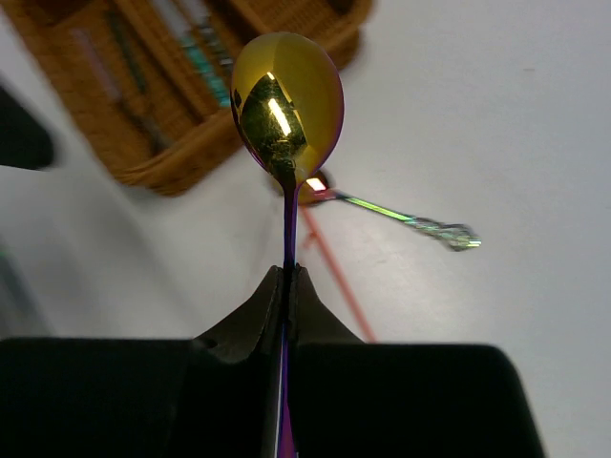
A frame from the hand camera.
I need to know: is the surface at (324, 148) nearer the camera than the surface at (508, 52) is?
=> Yes.
I want to know how far the surface at (474, 270) is from the camera. Use cm. A rough figure will do. Number only.
=> 34
For this image, determine the depth of the surface at (331, 176). Use cm. A rough figure will do. Number only.
=> 37
What's the as-the-crow-flies distance from the surface at (474, 270) to the surface at (82, 229) (cm)? A rough figure will do. Number only.
=> 39
From this vantage point, how far off is the surface at (82, 229) (cm)? A rough figure will do. Number only.
=> 38
From where this photo was taken, how far away is the surface at (201, 89) (cm)? A rough figure will do. Number only.
=> 39
Let me know whether the surface at (392, 137) is farther from the camera than 30 cm.
=> Yes.
